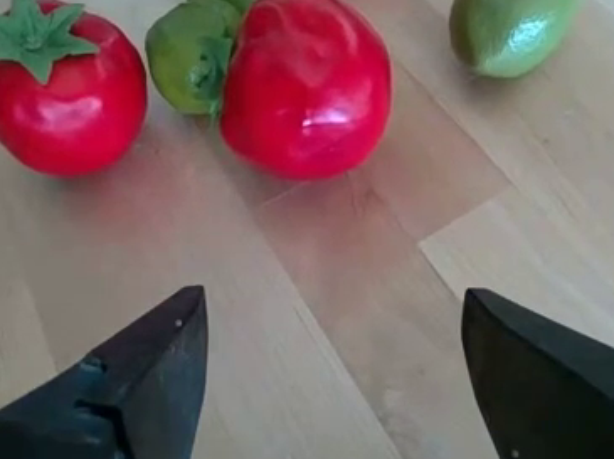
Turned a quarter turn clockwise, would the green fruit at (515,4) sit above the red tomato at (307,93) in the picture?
no

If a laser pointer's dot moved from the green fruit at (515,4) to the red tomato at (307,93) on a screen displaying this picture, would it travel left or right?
left

